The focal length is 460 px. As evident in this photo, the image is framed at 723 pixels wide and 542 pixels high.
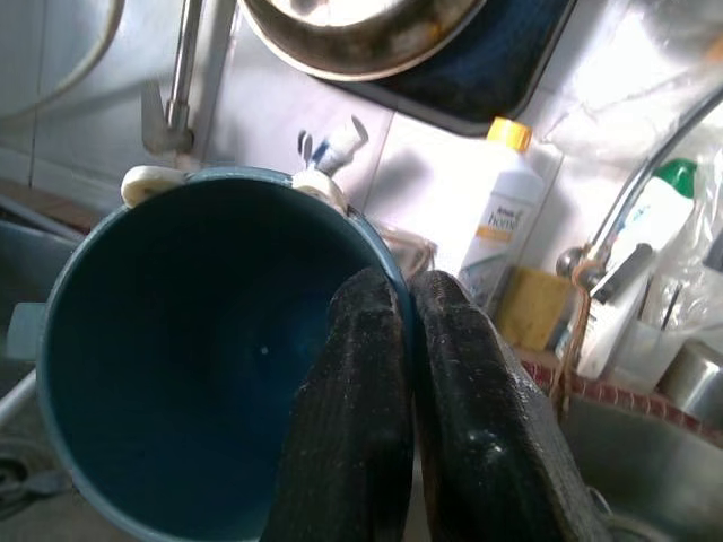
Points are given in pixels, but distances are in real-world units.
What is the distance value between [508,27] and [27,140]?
1.747 feet

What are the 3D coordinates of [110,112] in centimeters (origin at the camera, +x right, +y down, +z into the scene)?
(-28.2, -16.9, 50.3)

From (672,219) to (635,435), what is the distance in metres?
0.24

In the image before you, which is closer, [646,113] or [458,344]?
[458,344]

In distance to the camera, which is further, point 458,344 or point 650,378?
point 650,378

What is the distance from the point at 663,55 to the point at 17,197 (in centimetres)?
69.9

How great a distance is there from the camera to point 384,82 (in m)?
0.46

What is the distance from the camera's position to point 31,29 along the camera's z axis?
48.1cm

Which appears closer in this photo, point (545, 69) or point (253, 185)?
point (253, 185)

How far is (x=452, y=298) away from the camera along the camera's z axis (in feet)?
0.27

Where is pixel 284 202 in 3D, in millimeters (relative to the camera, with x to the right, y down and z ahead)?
(-20, -16, 117)

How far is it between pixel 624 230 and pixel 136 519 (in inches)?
20.47

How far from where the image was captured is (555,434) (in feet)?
0.19

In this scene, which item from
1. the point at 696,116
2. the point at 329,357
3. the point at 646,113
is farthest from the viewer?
the point at 646,113

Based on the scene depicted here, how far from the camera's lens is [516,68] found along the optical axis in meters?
0.44

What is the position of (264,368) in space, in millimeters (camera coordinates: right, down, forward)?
(-38, 41, 175)

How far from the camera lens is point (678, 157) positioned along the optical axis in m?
0.46

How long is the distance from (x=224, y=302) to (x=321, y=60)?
1.153 ft

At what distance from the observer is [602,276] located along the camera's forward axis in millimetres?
471

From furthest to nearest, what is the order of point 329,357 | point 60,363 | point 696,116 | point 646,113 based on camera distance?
1. point 646,113
2. point 696,116
3. point 60,363
4. point 329,357

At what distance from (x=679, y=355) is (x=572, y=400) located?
0.486ft

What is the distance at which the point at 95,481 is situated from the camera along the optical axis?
94mm

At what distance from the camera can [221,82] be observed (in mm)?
493
